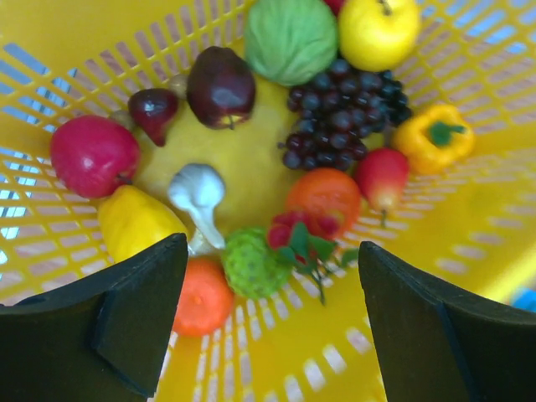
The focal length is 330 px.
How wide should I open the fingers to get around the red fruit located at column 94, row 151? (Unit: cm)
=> 7.6
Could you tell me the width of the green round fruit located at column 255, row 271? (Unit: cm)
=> 5.2
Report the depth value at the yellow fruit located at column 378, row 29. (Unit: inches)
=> 12.1
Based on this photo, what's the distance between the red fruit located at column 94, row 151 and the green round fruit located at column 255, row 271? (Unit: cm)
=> 18.6
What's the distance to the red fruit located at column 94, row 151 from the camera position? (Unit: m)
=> 0.296
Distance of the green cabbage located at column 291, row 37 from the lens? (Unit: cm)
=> 31.1
